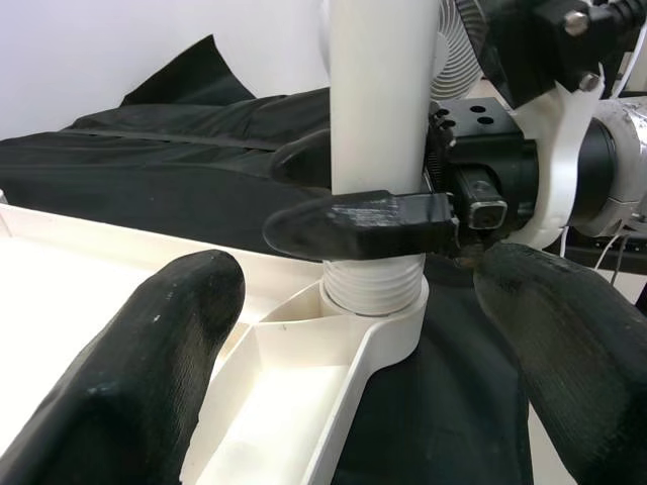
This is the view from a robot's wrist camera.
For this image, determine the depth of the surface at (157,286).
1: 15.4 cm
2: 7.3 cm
2
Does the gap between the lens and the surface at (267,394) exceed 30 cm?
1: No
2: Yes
1
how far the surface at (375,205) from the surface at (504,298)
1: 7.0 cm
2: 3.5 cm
1
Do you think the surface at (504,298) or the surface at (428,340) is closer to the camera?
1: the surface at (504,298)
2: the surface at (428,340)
1
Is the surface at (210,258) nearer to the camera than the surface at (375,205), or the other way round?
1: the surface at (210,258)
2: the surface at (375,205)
1
